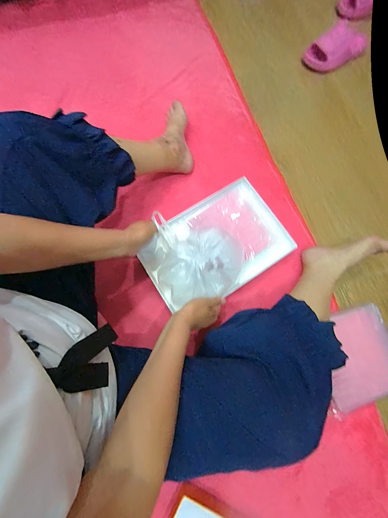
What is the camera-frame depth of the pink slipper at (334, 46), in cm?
75.5
